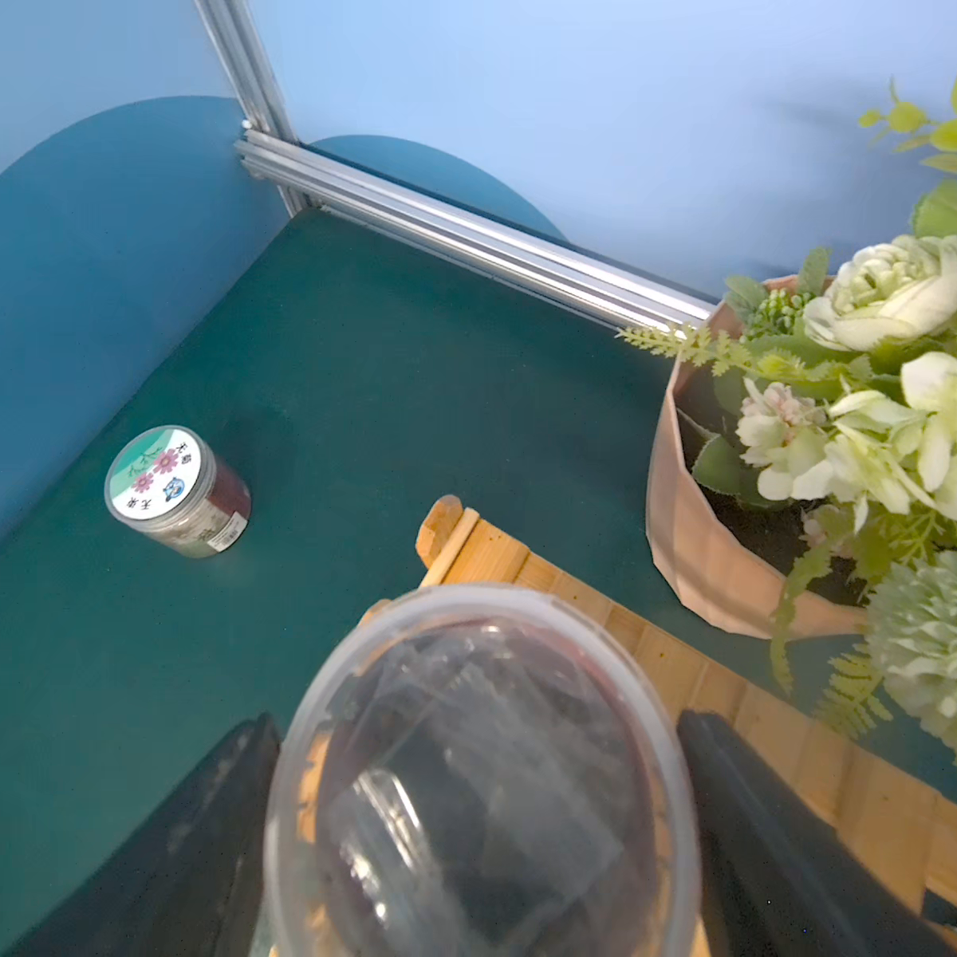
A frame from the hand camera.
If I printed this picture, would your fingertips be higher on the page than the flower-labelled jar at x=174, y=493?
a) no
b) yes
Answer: a
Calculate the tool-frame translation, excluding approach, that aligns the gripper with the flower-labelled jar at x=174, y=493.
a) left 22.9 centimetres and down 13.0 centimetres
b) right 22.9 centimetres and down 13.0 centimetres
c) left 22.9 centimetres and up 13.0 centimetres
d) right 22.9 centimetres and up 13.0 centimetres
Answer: a
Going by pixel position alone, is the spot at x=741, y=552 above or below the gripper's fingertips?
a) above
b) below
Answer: a
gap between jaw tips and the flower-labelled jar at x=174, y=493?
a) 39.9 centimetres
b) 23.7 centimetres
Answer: a
